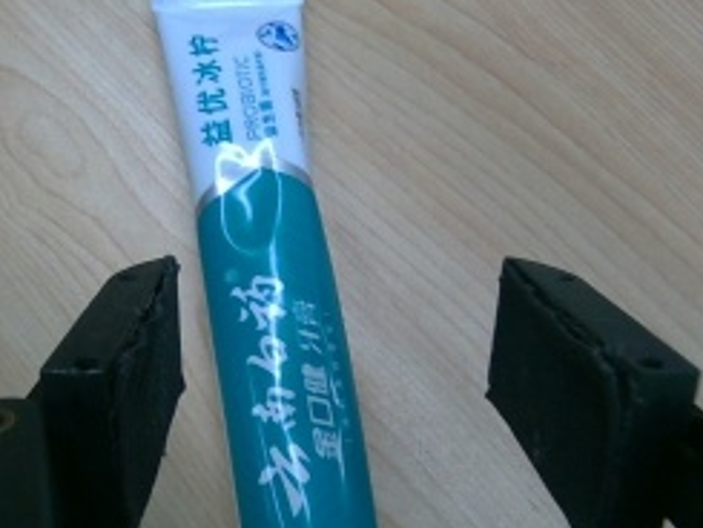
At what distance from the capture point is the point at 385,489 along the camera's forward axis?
16.2 centimetres

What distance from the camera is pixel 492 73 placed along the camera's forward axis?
7.96 inches

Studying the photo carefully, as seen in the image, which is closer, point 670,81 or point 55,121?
point 55,121

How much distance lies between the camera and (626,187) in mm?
199

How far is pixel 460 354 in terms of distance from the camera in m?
0.176

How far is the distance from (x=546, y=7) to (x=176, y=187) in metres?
0.136

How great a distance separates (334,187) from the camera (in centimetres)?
18.3

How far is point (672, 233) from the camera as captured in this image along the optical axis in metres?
0.197

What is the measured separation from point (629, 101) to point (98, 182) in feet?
0.544

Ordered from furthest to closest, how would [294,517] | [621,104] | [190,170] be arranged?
[621,104]
[190,170]
[294,517]

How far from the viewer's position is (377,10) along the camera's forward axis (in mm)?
202

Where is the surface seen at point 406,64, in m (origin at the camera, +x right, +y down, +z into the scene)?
(0.017, -0.063, 0.198)

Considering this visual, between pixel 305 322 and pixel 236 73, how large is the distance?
7.4cm

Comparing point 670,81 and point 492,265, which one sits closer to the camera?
point 492,265

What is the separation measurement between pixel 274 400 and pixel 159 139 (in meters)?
0.086

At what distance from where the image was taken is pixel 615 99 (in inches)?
8.14

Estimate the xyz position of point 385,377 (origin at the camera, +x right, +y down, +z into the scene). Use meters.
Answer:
(0.009, 0.031, 0.170)

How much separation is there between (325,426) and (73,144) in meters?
0.107

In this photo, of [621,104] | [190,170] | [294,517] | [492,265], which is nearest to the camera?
[294,517]

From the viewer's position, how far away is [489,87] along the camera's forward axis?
201mm

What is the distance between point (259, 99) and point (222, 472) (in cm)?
9.9

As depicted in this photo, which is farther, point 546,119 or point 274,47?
point 546,119

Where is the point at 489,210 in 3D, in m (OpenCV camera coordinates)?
(0.040, -0.016, 0.189)
